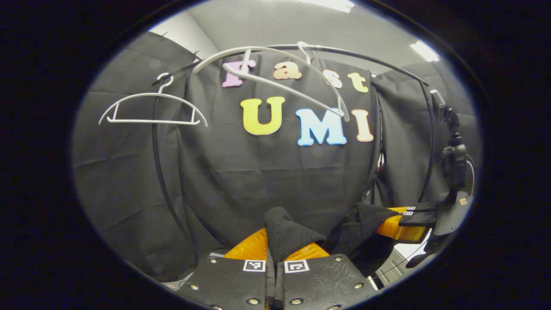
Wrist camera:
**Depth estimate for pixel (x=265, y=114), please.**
Approximately 38.0 in.

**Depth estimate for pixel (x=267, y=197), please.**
Approximately 35.4 in.

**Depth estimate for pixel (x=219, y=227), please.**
Approximately 33.6 in.

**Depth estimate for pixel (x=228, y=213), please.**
Approximately 34.0 in.

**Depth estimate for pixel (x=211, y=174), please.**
Approximately 34.8 in.

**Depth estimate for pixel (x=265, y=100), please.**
Approximately 38.0 in.

